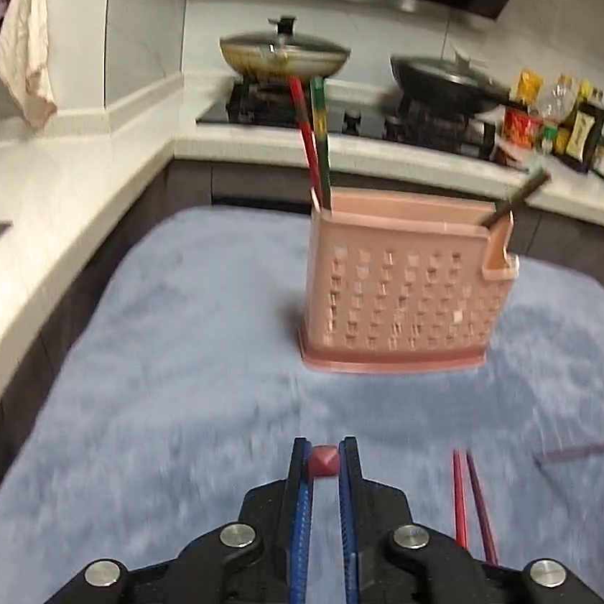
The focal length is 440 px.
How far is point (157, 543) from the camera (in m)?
0.244
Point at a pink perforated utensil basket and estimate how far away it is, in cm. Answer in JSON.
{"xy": [409, 285], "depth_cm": 35.5}
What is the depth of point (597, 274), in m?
0.987
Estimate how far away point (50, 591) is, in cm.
19.9
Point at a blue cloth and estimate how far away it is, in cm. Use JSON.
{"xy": [182, 398], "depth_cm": 34.4}
